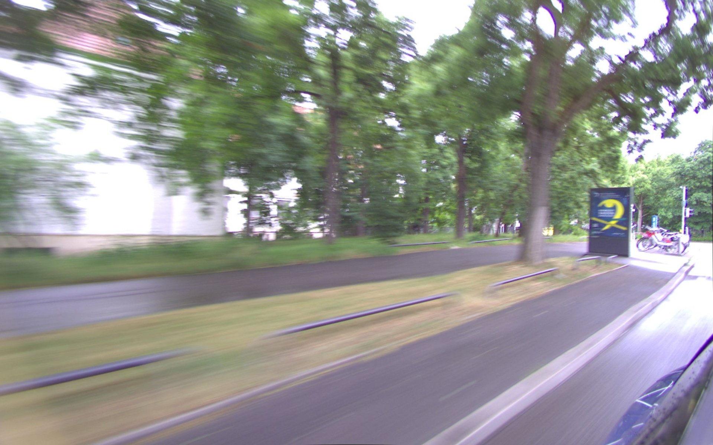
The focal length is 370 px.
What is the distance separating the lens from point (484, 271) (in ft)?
26.3

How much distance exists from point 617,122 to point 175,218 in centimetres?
2049

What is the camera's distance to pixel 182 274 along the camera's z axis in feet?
25.0

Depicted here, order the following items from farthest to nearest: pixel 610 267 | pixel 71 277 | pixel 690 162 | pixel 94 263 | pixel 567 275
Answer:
pixel 690 162 > pixel 610 267 > pixel 567 275 > pixel 94 263 > pixel 71 277

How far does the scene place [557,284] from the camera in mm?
7274

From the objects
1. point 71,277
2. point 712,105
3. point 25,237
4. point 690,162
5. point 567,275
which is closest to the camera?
point 71,277

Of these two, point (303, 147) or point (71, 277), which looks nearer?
point (71, 277)

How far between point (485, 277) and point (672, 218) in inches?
2557

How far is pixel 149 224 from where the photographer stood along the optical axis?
1942 centimetres

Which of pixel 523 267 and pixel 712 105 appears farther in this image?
pixel 712 105

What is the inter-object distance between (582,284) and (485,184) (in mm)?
11467

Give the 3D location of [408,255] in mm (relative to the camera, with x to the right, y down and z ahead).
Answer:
(1736, 1093, 11253)

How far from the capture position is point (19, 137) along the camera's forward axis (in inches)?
535

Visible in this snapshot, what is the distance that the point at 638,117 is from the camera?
12092 mm

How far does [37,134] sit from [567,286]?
18712 millimetres

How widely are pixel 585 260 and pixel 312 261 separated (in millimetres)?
7867

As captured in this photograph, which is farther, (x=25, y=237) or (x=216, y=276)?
(x=25, y=237)

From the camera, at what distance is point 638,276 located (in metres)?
9.00

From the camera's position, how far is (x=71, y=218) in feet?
49.1

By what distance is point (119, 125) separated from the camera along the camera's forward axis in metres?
8.21

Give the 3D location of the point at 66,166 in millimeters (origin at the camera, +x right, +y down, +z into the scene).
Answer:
(-10872, -1905, 14054)

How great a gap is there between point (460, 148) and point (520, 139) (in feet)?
20.2

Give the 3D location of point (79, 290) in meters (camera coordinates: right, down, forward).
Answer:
(-4.45, 1.13, 6.03)
